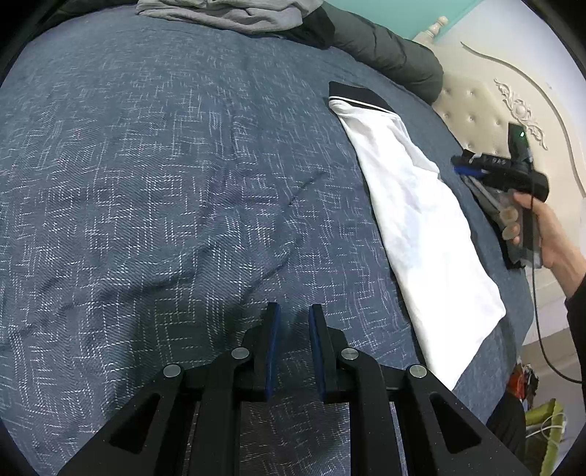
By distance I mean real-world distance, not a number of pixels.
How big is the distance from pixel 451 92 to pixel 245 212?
3.164 feet

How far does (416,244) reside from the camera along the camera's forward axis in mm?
219

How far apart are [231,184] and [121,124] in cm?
12.4

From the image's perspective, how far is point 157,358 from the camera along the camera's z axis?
0.314ft

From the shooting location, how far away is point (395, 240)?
0.22 m

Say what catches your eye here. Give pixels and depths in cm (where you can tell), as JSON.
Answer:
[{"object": "white garment", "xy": [421, 227]}, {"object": "bed", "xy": [154, 190], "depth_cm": 13.0}, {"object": "crumpled grey garment", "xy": [219, 11]}, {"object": "cream tufted headboard", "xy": [472, 109]}, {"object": "dark rolled quilt", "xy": [388, 55]}]

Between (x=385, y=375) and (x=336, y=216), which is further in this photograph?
(x=336, y=216)

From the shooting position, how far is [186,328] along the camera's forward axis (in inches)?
4.38

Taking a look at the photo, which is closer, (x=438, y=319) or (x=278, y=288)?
(x=278, y=288)

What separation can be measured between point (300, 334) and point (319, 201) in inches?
4.61

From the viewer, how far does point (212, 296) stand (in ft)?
0.41

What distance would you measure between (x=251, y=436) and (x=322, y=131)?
0.996 feet

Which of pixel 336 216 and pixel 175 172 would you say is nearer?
pixel 175 172

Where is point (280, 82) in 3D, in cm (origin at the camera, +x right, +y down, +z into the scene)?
(-1.8, -24.5, 27.0)

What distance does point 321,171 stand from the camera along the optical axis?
0.22 m

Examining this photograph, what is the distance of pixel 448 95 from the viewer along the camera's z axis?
571 millimetres

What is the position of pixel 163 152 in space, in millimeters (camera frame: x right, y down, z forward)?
(-99, -73, 141)

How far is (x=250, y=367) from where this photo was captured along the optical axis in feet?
0.25
